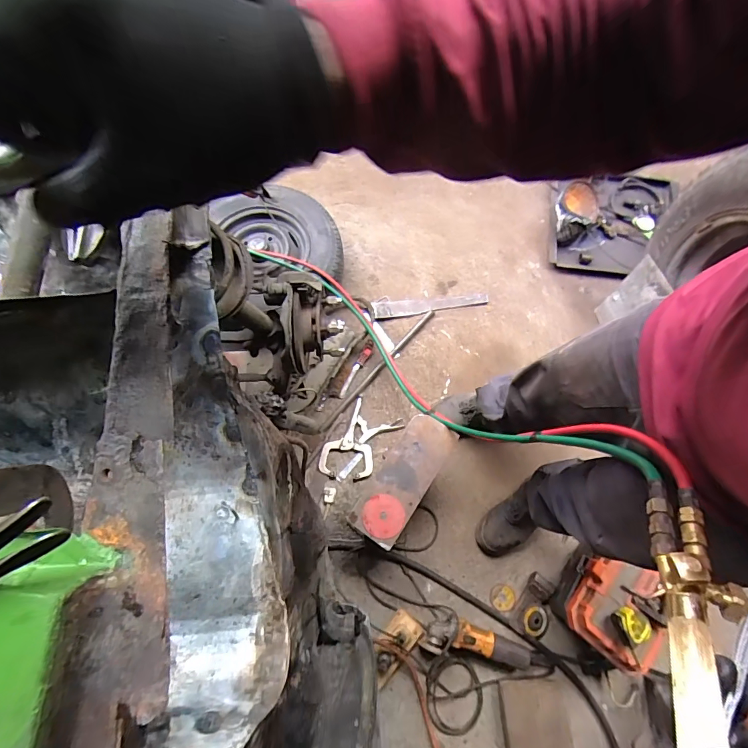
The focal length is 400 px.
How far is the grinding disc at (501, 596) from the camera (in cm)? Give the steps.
Edge pixels: (503, 583), (503, 613)
Real span ≈ 8.1 cm
Apparent span = 613 − 583 = 30 px
Distance = focal length × real span ÷ apparent span = 400 × 8.1 ÷ 30 = 108.0 cm
